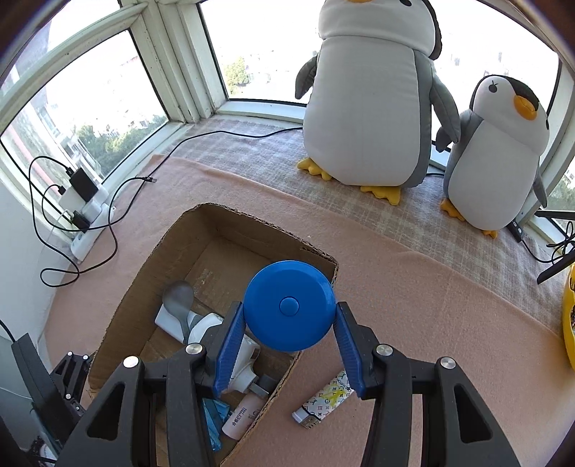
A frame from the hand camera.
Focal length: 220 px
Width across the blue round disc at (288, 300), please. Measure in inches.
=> 1.9 inches.
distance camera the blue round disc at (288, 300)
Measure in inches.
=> 4.4 inches.
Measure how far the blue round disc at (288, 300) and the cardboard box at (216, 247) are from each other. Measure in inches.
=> 6.7 inches.
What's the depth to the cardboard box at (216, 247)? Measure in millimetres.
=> 256 millimetres.
